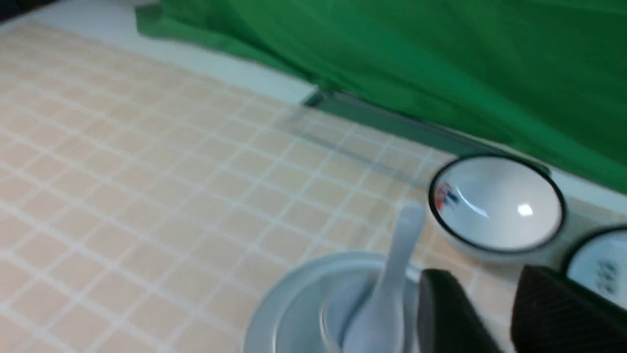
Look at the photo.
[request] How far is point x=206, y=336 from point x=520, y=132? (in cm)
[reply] Roughly 37.4 centimetres.
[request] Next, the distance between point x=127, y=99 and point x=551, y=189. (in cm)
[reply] It comes to 49.1 centimetres.
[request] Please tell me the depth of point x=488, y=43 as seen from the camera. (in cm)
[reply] I'd estimate 44.9 centimetres.
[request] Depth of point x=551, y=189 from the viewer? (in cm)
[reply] I'd estimate 38.1 centimetres.
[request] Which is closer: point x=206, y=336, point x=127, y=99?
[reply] Point x=206, y=336 is nearer.
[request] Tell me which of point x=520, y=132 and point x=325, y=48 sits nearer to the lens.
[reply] Point x=520, y=132, by the look of it.
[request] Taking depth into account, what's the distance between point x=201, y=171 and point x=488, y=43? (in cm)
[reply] About 32.4 centimetres apart.
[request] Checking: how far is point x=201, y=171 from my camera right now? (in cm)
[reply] Roughly 47.7 centimetres.
